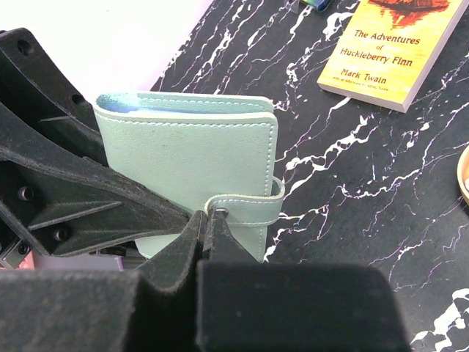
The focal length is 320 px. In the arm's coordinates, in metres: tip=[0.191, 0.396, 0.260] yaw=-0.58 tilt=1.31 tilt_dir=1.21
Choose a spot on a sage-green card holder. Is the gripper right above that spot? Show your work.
Sage-green card holder: at (190, 142)
Where the gripper would land: (357, 260)
Gap right in the image ≈ 0.015 m (measured in the arm's xy plane; from this camera angle, the point appears left of the landing spot)
Gap up in the image ≈ 0.023 m
Image right, in the arm's axes = (cos(yaw), sin(yaw)) = (cos(-0.58), sin(-0.58)) = (0.836, -0.548)
Image up, in the arm's axes = (-sin(yaw), cos(yaw)) = (0.548, 0.836)
Move = gap right × image right + gap up × image up = 0.015 × (0.836, -0.548) + 0.023 × (0.548, 0.836) = (0.025, 0.011) m
New position = tip + move = (0.191, 0.396) + (0.025, 0.011) = (0.216, 0.407) m
Length of the move = √(0.025² + 0.011²) = 0.027 m
Lined up (within 0.02 m)? 0.027 ≥ 0.02, so no
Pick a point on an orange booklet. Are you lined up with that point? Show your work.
Orange booklet: at (397, 33)
Where the gripper would land: (357, 260)
Gap right in the image ≈ 0.084 m
Gap up in the image ≈ 0.229 m
Image right, in the arm's axes = (cos(yaw), sin(yaw)) = (cos(-0.58), sin(-0.58)) = (0.836, -0.548)
Image up, in the arm's axes = (-sin(yaw), cos(yaw)) = (0.548, 0.836)
Move = gap right × image right + gap up × image up = 0.084 × (0.836, -0.548) + 0.229 × (0.548, 0.836) = (0.196, 0.145) m
New position = tip + move = (0.191, 0.396) + (0.196, 0.145) = (0.387, 0.541) m
Length of the move = √(0.196² + 0.145²) = 0.244 m
Lined up (within 0.02 m)? 0.244 ≥ 0.02, so no
